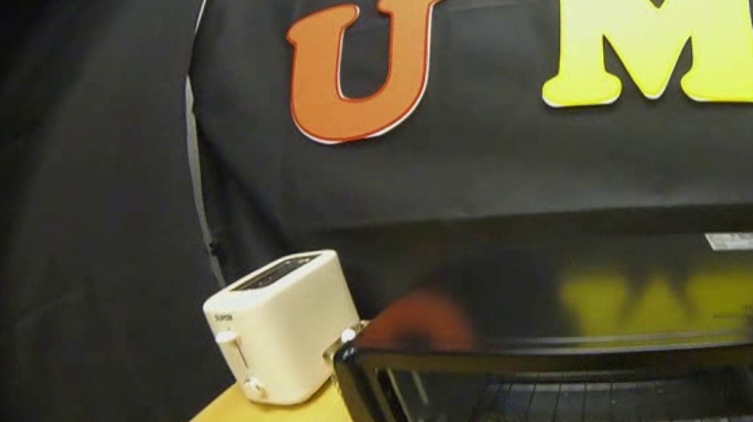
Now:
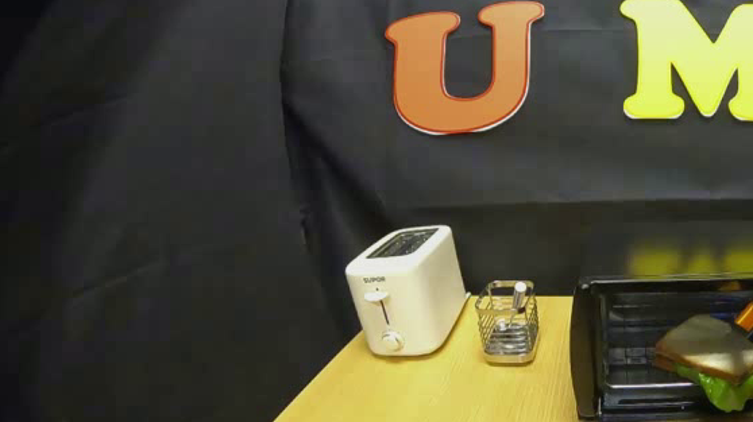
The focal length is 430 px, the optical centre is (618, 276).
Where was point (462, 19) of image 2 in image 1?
[361, 10]
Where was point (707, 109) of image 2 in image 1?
[653, 90]
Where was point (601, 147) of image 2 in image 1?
[518, 146]
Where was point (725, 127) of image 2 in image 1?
[678, 111]
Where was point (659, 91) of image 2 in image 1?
[588, 70]
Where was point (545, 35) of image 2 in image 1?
[450, 17]
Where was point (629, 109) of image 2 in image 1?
[550, 95]
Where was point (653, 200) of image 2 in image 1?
[584, 210]
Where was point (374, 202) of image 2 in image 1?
[276, 225]
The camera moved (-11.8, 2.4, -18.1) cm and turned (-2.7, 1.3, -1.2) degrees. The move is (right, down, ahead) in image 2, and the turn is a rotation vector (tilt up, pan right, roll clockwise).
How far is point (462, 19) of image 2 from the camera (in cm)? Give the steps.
Match in image 1: (361, 10)
Lens distortion: too large to triangulate
Depth by eye ≈ 60.6 cm
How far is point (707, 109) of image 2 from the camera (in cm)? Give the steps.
Match in image 1: (653, 90)
Lens distortion: too large to triangulate
Depth by eye ≈ 70.5 cm
